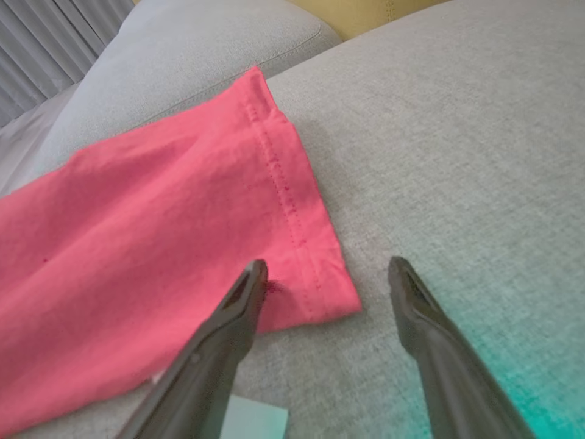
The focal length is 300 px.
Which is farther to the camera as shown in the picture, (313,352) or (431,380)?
(313,352)

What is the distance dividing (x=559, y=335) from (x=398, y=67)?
7.44 inches

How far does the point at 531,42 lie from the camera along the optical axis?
17.6cm

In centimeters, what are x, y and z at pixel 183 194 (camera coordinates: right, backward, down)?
(-4.3, -12.6, -1.0)

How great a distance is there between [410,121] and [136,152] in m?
0.138

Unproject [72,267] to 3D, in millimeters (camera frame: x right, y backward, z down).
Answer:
(-85, -123, 19)

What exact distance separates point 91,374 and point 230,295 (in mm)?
67

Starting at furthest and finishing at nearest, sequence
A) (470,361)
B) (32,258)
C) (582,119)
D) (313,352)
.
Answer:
1. (32,258)
2. (582,119)
3. (313,352)
4. (470,361)

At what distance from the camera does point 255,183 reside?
12.7 cm

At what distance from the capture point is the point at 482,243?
0.320ft

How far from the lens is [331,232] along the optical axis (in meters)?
0.117

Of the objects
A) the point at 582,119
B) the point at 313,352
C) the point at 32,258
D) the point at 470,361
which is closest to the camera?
the point at 470,361

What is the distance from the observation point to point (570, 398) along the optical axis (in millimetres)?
64

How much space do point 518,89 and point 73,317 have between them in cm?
22.6

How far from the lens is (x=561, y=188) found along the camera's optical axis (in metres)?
0.101

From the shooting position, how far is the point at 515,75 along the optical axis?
6.14 inches

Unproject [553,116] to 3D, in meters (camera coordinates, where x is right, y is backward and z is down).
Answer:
(0.117, -0.126, -0.047)

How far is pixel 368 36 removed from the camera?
28.8 cm

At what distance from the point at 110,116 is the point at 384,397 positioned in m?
0.540

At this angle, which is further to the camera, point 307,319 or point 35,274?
point 35,274

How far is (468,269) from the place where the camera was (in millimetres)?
93

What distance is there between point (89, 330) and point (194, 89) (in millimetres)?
422

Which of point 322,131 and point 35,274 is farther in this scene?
point 322,131
